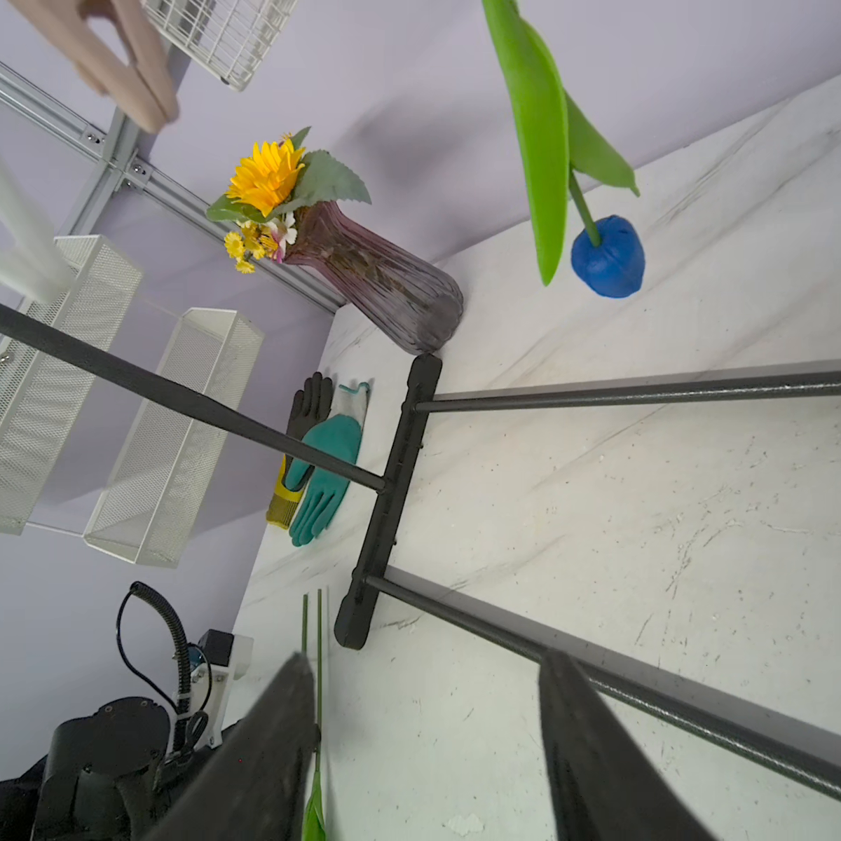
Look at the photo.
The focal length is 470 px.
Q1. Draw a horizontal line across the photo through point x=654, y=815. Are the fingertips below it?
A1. no

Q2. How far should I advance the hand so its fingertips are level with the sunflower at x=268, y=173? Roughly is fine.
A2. about 40 centimeters

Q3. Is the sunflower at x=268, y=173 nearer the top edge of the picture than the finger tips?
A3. yes

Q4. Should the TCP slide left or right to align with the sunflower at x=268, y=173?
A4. left

